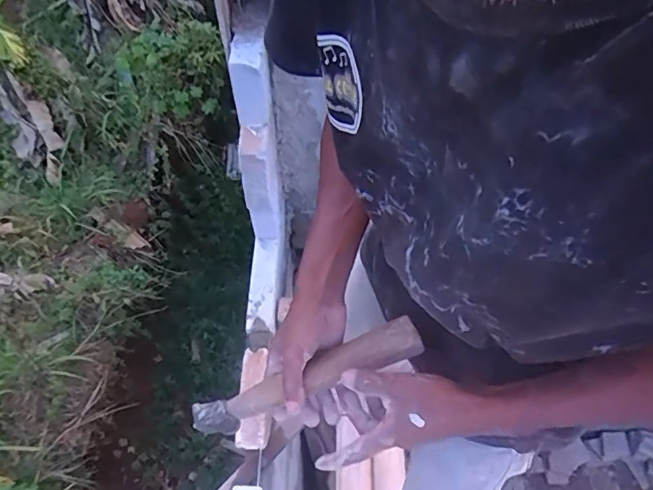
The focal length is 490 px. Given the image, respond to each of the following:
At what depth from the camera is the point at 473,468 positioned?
0.594 meters

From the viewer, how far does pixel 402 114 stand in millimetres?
281

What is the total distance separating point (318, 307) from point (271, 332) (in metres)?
0.970

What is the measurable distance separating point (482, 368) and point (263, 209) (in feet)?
3.398

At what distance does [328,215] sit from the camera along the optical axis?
1.704 ft

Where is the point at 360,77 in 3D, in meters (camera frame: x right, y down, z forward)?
(0.022, -0.108, 0.317)

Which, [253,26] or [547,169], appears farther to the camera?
[253,26]

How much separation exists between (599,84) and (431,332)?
0.388 m

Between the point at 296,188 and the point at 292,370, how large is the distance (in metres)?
1.345

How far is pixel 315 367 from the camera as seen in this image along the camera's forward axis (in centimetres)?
51.9

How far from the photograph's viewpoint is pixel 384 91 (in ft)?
0.956

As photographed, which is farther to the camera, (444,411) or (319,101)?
(319,101)

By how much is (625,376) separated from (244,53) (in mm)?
1072

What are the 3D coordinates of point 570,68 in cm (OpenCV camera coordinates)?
(8.6, -6.2, 17.4)

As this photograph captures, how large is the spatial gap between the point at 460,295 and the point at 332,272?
20.1cm

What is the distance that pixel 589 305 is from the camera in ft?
0.856

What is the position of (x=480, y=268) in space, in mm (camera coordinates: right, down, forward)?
(90, 14, 287)

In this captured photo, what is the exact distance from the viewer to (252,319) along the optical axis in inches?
58.20

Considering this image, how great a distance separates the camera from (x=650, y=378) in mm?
366

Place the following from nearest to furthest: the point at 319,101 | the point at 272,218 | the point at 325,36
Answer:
the point at 325,36 < the point at 319,101 < the point at 272,218

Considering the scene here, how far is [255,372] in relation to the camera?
1412mm

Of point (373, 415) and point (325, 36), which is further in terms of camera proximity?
point (373, 415)

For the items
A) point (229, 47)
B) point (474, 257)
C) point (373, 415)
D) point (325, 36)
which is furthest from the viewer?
point (229, 47)
